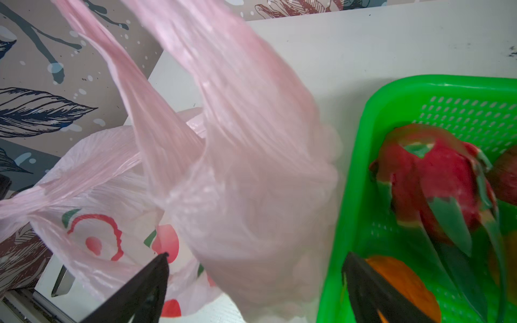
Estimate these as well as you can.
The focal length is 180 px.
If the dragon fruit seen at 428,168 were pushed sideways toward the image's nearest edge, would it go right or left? right
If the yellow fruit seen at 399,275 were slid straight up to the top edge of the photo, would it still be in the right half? yes
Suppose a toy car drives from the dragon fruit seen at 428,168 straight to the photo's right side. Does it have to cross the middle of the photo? no
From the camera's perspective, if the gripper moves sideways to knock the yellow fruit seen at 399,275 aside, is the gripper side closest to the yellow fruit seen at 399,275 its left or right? right
